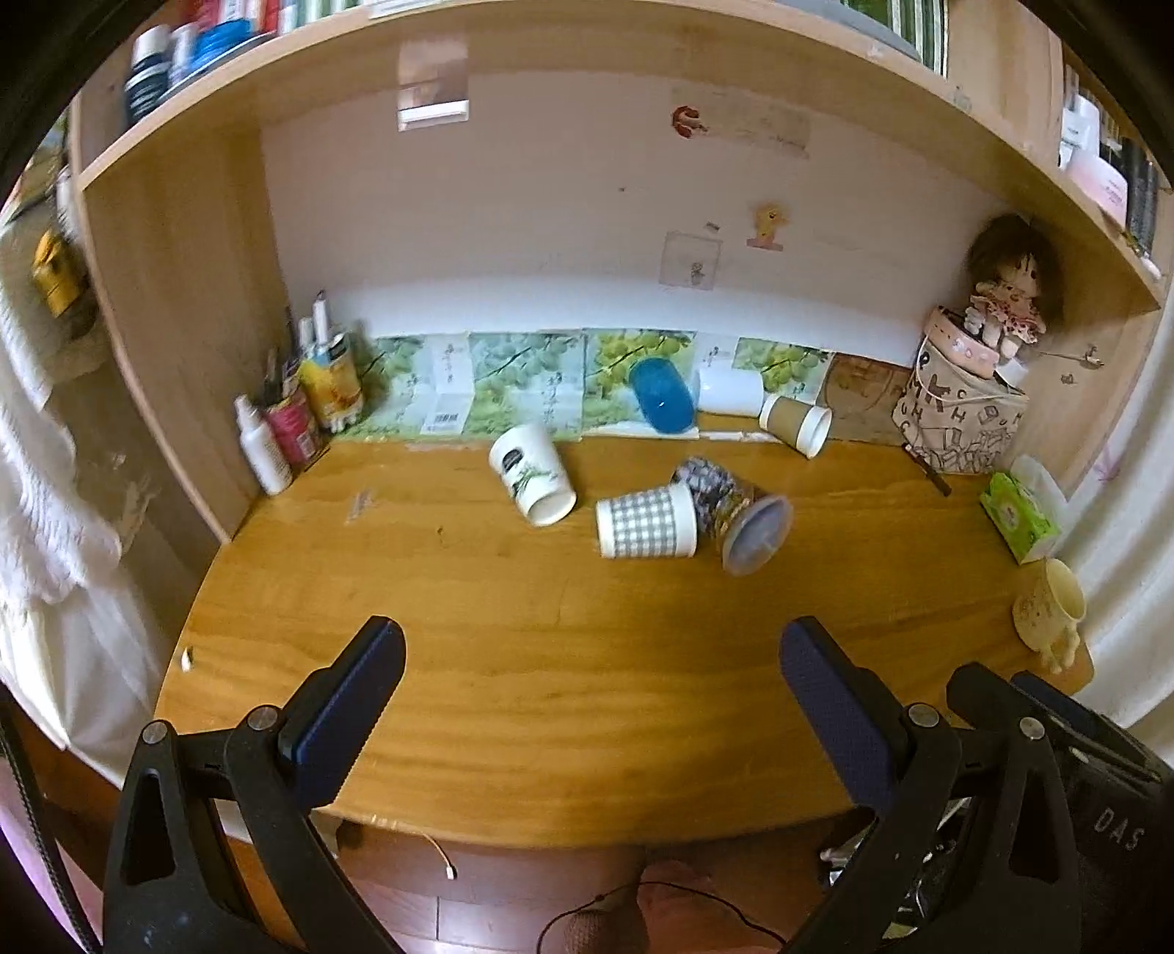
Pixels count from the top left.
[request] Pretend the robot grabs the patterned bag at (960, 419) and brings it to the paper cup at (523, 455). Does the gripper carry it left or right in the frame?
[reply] Left
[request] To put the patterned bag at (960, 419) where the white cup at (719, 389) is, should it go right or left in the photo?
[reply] Left
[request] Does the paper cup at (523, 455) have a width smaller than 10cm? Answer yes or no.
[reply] Yes
